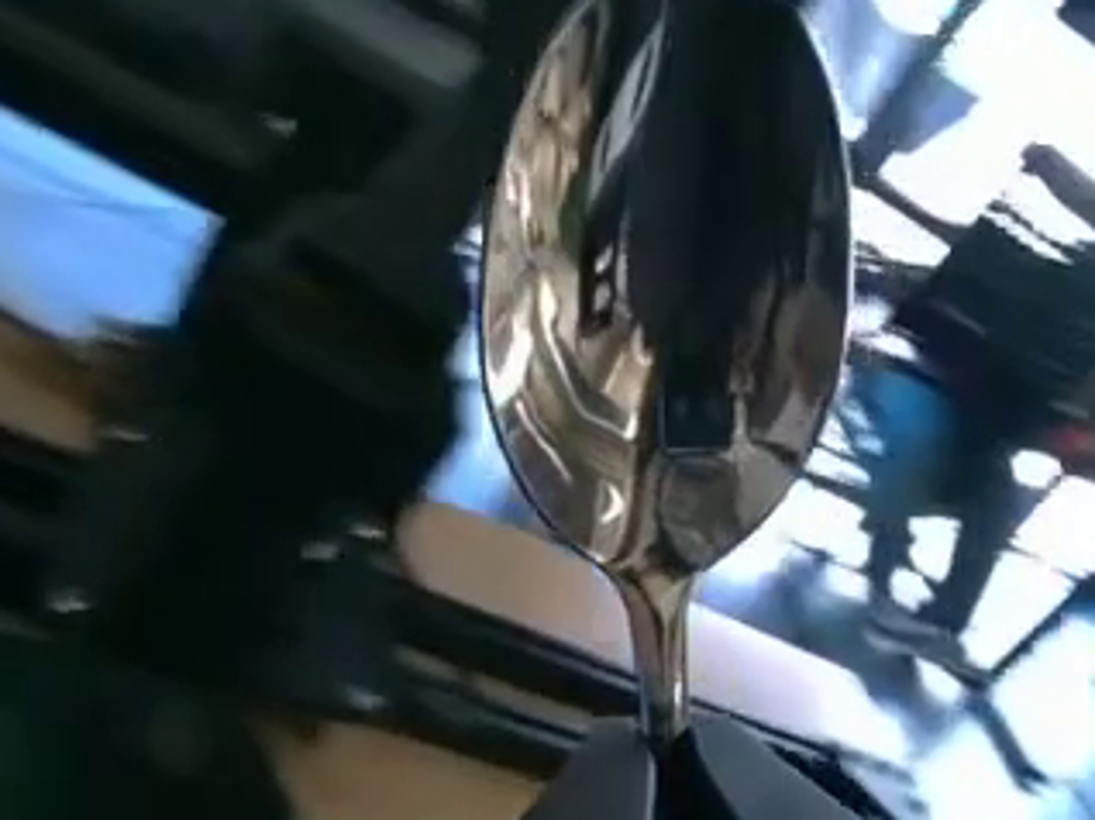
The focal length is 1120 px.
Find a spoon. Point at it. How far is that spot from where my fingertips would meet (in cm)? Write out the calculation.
Where the fingertips would meet: pixel (669, 765), depth ~ 10.9 cm
Spoon: pixel (669, 194), depth ~ 10.3 cm
Forward = object depth - fingertip depth = 10.3 - 10.9 = -0.6 cm
Right of the fingertips ~ 0.0 cm
Down from the fingertips ~ -5.3 cm
Distance = sqrt(forward**2 + right**2 + down**2) = sqrt((-0.6)**2 + 0.0**2 + (-5.3)**2) = 5.3 cm
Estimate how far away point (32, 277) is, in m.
0.534
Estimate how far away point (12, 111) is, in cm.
63.2
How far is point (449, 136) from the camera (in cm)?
40.4
